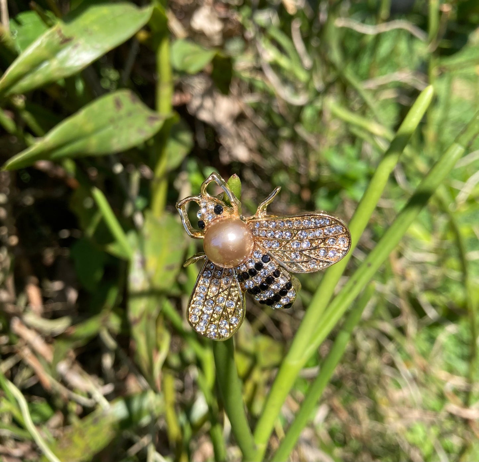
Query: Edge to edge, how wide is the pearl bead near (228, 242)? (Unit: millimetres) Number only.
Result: 11
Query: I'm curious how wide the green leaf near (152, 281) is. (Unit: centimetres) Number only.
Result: 1.5
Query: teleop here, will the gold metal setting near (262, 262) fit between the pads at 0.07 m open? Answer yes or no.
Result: Yes.
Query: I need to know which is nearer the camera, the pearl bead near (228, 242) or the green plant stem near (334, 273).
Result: pearl bead
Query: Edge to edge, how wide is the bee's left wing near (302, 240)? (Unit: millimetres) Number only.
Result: 14
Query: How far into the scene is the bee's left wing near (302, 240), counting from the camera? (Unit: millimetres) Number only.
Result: 156
